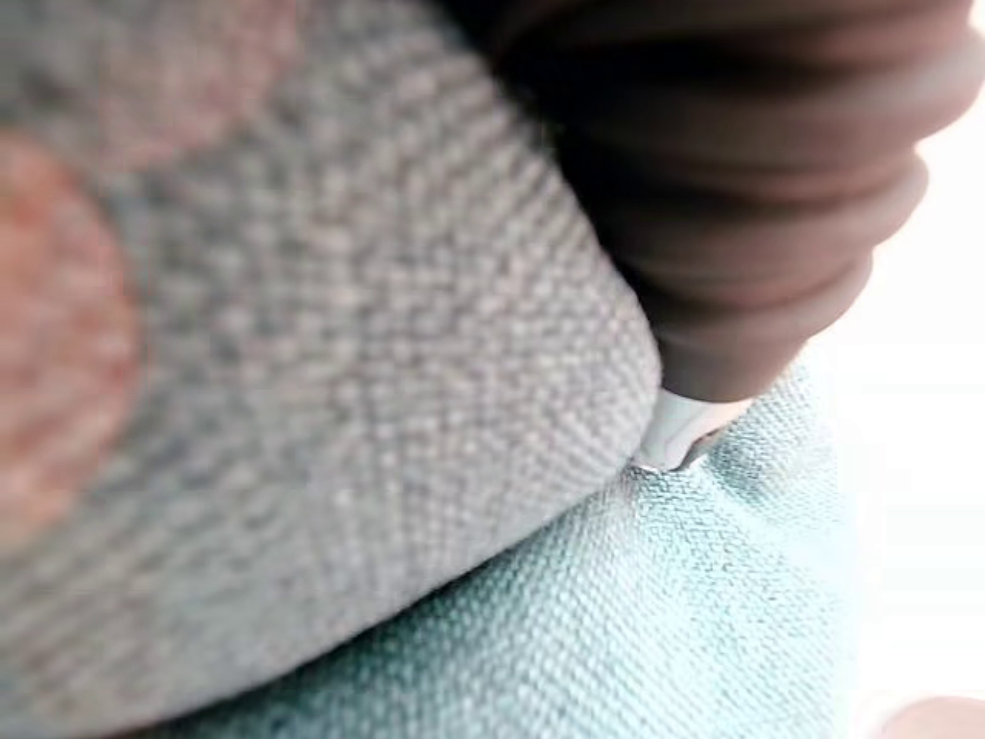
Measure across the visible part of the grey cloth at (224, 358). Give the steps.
True span ≈ 6.0 cm
Endpoints: (115, 171), (377, 621)
Apparent span = √((377 - 115)² + (621 - 171)²) = 521 px
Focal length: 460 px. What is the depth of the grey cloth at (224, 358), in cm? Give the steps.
Distance from the camera = focal length · true span / apparent span = 460 · 6.0 / 521 = 5.3 cm
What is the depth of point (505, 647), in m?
0.067
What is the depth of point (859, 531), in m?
0.105
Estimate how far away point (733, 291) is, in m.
0.064
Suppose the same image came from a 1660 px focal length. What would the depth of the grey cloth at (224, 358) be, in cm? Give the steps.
Distance from the camera = focal length · true span / apparent span = 1660 · 6.0 / 521 = 19.1 cm
